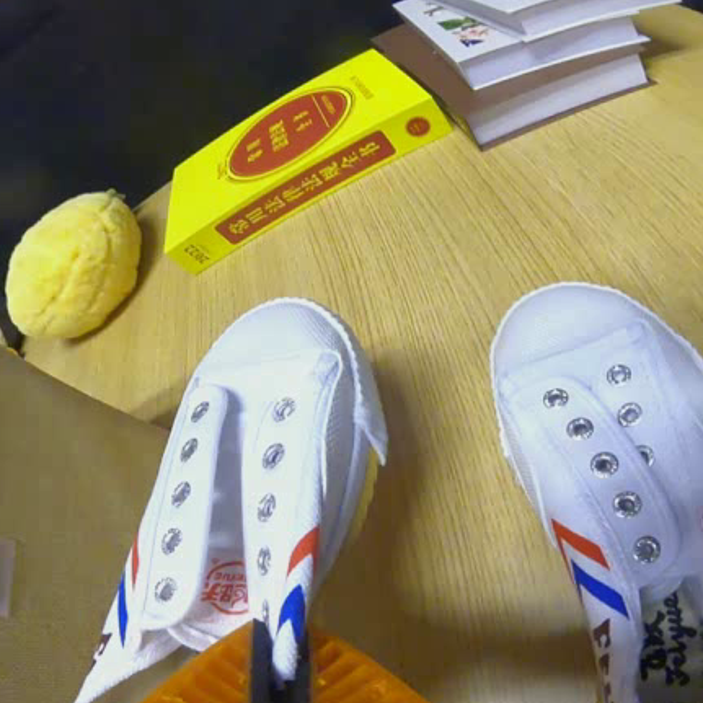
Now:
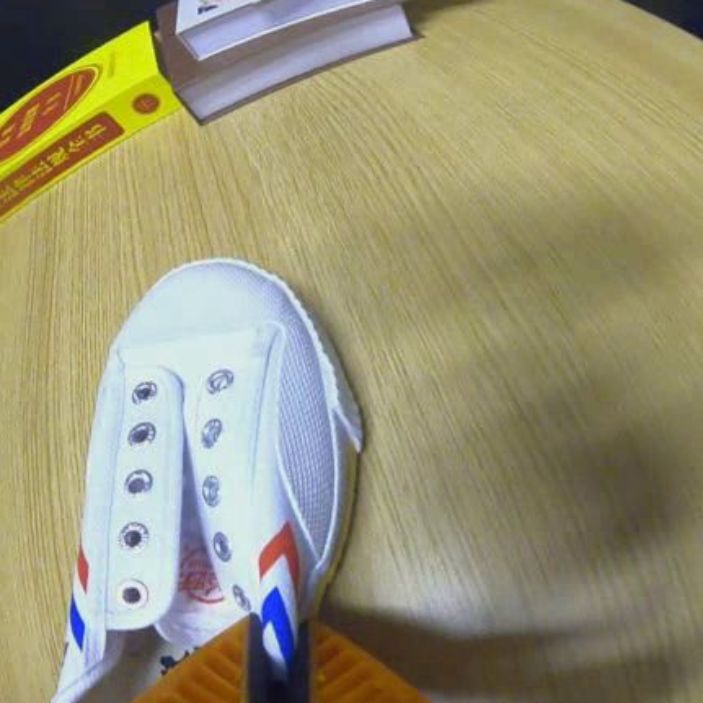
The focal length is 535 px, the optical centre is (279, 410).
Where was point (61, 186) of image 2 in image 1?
[332, 200]
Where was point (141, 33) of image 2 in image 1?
[375, 59]
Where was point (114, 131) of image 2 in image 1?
[387, 150]
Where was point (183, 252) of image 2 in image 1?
[515, 264]
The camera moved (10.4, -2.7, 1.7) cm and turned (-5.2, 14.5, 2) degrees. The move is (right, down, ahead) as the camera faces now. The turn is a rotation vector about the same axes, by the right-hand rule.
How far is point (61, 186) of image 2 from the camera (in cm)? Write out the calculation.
Same point in image 1: (332, 200)
Lens distortion: too large to triangulate
Depth ≈ 35.1 cm
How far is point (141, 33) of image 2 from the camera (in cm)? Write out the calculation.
Same point in image 1: (375, 59)
Lens distortion: too large to triangulate
Depth ≈ 35.5 cm
